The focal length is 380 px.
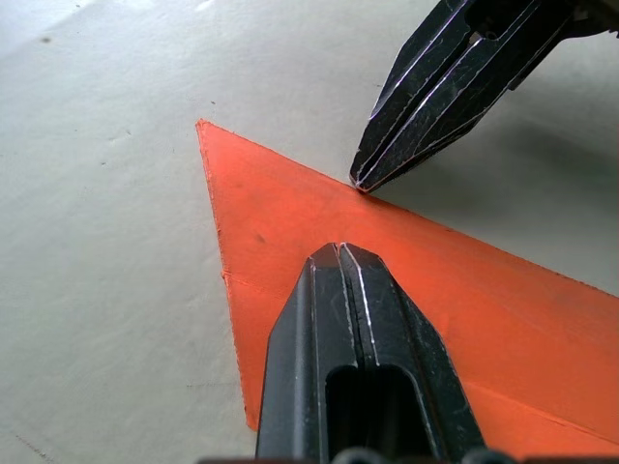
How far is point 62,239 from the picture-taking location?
0.339 feet

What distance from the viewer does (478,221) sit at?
0.116m

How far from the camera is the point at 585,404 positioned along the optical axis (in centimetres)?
8.9

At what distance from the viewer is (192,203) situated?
0.113m

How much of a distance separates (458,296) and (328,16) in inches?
5.45

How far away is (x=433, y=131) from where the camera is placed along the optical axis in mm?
105

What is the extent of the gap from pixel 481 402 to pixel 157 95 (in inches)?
5.56

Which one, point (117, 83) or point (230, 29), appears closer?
point (117, 83)

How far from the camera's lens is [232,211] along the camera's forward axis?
0.113m

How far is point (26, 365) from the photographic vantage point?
8.5 cm

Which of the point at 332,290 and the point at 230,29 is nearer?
the point at 332,290

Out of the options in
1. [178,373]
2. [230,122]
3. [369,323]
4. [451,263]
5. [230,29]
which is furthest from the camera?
[230,29]

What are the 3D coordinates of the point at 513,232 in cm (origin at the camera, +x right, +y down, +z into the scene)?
(6.1, 0.0, 11.5)

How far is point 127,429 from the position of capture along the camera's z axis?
0.079 m

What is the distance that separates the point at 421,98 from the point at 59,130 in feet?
0.389

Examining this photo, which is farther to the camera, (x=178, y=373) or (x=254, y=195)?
(x=254, y=195)

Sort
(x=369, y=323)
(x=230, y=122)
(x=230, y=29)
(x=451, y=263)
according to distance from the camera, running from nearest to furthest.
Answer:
(x=369, y=323), (x=451, y=263), (x=230, y=122), (x=230, y=29)

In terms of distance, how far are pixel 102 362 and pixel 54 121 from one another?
0.090m

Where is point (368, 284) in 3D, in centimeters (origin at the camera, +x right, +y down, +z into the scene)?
(1.1, 1.0, 7.1)

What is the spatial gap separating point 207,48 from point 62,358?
0.414ft

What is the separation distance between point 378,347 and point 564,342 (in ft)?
0.224

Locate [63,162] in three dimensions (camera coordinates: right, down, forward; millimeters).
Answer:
(-78, -22, 119)

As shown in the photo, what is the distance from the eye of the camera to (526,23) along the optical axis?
0.320 ft
